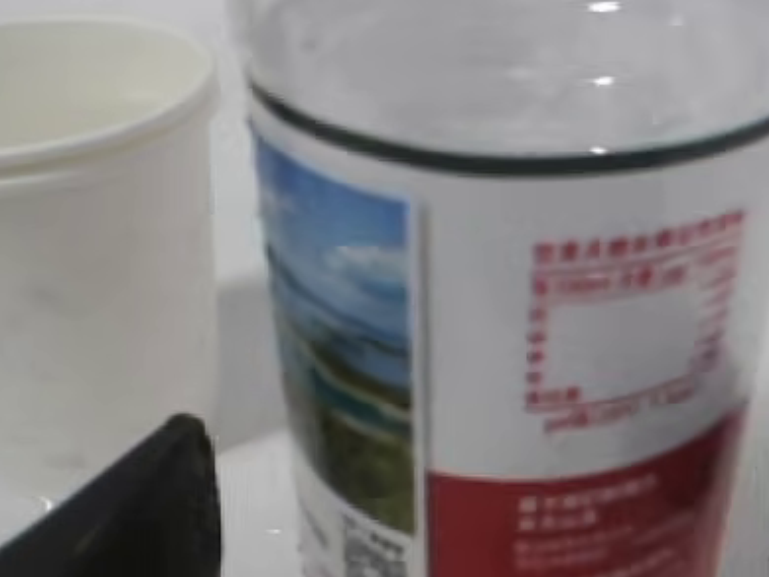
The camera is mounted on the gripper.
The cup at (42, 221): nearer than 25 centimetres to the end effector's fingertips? yes
